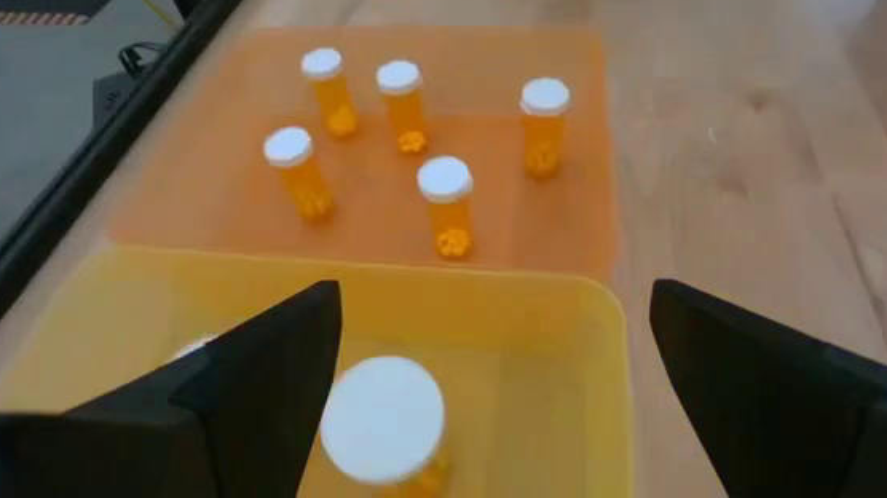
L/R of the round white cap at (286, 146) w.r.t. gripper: Left.
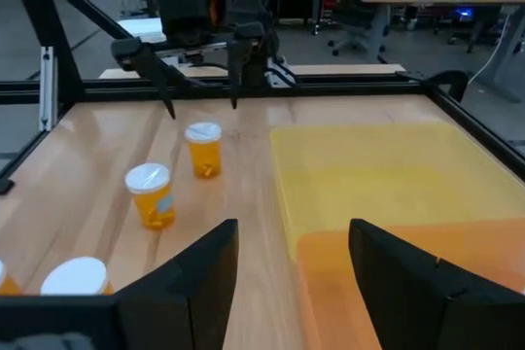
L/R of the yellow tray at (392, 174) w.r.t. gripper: Right.
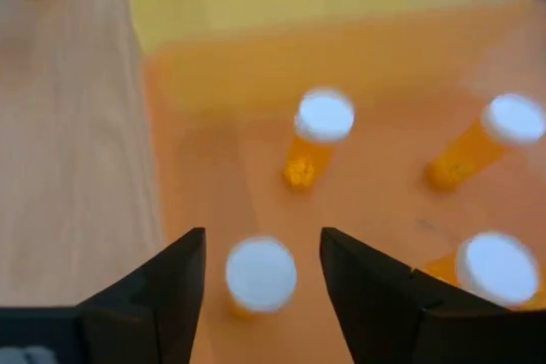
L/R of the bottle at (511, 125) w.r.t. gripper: Right.
